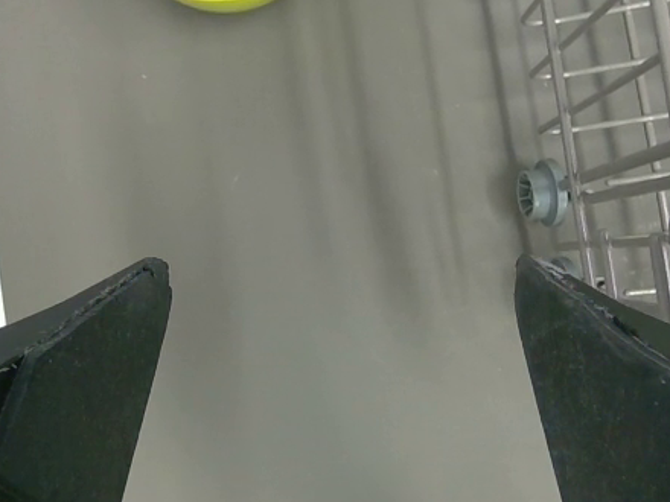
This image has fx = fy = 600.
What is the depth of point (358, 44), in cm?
33.8
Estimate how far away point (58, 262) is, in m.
0.325
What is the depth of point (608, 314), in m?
0.103
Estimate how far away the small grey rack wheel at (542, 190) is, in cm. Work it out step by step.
Real size ≈ 3.4 cm
Opposite edges: (542, 160), (542, 224)
Apparent size = 224 - 160 = 64 px
Distance from the camera = focal length * real size / apparent size = 600 * 3.4 / 64 = 31.9 cm
